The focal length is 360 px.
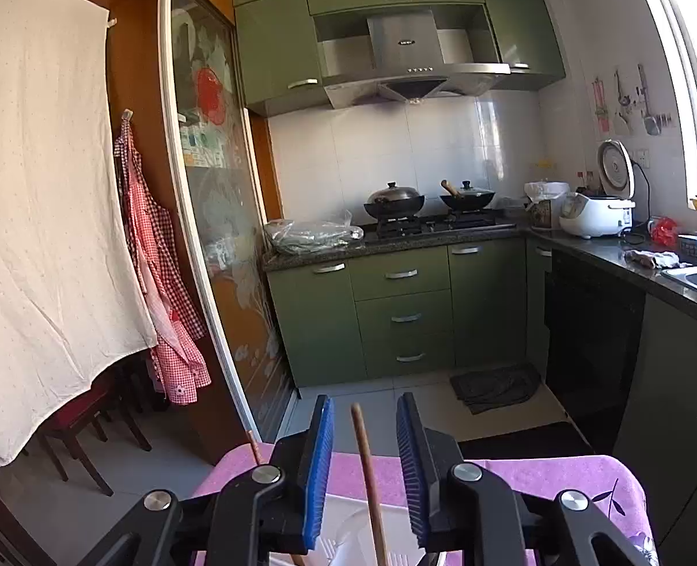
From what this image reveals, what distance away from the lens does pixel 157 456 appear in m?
1.521

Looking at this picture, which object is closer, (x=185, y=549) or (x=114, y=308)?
(x=185, y=549)

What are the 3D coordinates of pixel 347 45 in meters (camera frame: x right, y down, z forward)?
(-0.019, -1.476, 1.840)

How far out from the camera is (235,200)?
1532 mm

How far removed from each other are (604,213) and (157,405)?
2.625 meters

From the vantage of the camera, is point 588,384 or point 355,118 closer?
point 588,384

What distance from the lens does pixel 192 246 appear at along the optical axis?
108.5 cm

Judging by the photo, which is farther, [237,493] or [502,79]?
[502,79]

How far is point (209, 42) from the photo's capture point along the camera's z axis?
4.264ft

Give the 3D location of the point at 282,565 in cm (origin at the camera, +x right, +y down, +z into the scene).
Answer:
(-4.2, 16.8, 16.2)

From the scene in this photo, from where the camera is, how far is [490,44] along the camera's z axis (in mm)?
1503

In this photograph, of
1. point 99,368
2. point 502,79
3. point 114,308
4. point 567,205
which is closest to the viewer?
point 99,368

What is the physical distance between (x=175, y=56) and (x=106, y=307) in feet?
3.131

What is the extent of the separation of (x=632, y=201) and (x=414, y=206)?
1.085 metres

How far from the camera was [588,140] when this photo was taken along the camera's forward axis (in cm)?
148.9

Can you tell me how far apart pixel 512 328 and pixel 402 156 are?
1171 mm

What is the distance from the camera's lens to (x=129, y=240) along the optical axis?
1047 millimetres

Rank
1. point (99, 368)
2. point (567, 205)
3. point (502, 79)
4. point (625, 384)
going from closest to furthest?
point (625, 384) < point (99, 368) < point (567, 205) < point (502, 79)

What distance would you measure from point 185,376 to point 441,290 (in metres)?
1.192

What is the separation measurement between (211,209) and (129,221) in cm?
34.2

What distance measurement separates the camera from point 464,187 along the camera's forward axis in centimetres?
177.2

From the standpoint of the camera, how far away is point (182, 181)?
40.64 inches

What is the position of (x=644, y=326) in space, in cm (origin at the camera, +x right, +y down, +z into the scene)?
(80.5, 9.3, 71.1)
